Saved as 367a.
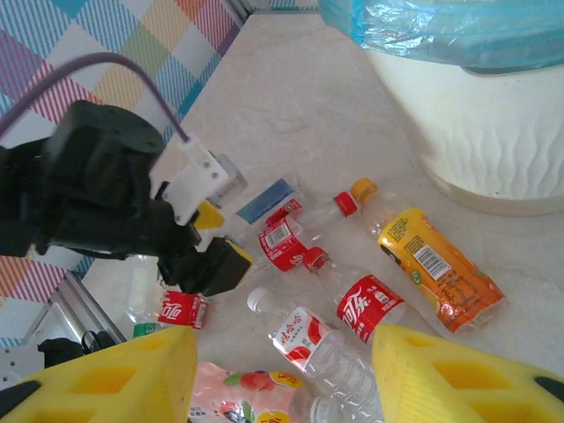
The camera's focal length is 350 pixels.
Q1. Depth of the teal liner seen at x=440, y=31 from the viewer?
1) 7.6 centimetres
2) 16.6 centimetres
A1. 2)

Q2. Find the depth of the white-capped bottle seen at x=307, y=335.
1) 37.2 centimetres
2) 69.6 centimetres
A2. 1)

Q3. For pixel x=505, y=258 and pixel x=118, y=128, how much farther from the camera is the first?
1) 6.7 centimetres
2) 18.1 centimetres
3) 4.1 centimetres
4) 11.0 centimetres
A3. 4)

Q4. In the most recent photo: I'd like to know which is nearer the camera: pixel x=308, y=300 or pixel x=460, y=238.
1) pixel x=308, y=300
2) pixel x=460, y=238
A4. 2)

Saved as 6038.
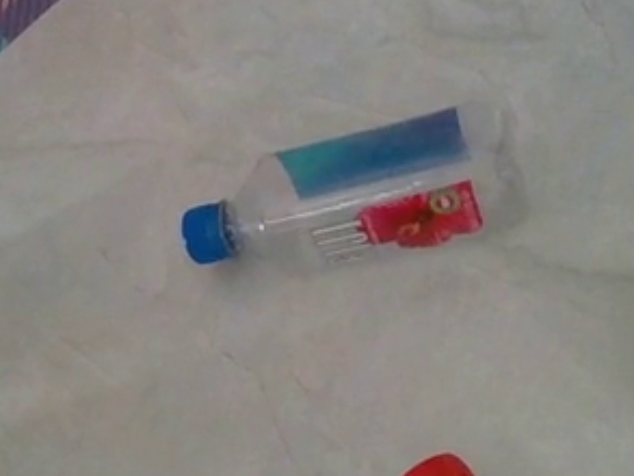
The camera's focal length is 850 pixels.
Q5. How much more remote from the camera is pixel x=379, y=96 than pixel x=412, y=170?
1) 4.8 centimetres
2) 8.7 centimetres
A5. 2)

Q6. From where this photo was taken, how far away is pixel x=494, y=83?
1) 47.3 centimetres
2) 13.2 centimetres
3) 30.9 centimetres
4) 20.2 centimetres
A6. 1)

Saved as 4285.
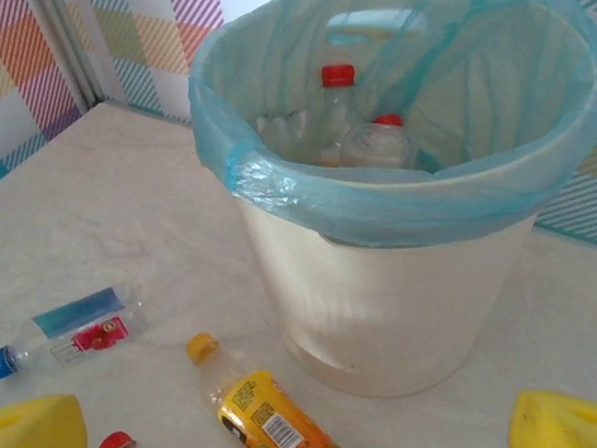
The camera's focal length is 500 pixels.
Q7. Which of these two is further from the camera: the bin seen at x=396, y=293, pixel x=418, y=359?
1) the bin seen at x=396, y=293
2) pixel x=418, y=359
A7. 2)

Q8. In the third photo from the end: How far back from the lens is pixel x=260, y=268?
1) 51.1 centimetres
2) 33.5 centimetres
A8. 1)

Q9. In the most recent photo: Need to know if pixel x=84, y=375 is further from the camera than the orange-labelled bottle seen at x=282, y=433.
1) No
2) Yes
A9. 2)

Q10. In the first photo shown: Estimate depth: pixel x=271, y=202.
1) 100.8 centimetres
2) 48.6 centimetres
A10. 2)

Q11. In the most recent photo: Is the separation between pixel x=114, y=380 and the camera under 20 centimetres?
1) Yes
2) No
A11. 2)

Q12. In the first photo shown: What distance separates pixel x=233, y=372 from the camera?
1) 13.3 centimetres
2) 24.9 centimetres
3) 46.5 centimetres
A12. 3)

